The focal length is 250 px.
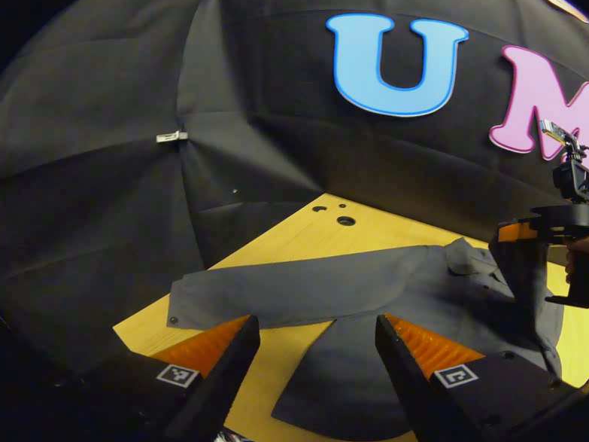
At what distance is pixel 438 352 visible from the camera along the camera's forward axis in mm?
90

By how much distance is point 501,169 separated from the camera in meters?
0.41

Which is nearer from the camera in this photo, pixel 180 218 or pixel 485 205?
pixel 485 205

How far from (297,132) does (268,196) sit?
27.9cm

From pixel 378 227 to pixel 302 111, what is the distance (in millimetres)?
438

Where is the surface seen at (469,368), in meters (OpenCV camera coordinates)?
(0.070, 0.072, 0.061)

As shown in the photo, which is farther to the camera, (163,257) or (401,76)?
(163,257)

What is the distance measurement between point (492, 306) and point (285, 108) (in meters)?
0.79

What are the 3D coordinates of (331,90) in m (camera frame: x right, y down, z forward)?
(0.087, -0.380, 0.531)

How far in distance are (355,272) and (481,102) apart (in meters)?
0.52

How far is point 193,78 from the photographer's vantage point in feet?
1.83

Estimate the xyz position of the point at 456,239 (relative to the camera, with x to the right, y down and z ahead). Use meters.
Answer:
(0.448, 0.065, 0.561)

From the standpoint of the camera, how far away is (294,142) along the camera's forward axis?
71.8 cm

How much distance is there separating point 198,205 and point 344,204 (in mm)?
488

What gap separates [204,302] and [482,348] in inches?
19.60

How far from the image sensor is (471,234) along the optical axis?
0.58m

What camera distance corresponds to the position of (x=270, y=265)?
49.1 cm

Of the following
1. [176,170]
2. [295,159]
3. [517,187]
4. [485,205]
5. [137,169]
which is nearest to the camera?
[517,187]

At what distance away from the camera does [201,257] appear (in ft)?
2.71

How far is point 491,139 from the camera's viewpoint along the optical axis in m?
0.38

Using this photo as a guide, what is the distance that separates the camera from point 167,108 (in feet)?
1.86

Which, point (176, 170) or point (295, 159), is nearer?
point (176, 170)

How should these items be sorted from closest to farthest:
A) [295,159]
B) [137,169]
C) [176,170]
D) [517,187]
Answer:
1. [517,187]
2. [137,169]
3. [176,170]
4. [295,159]
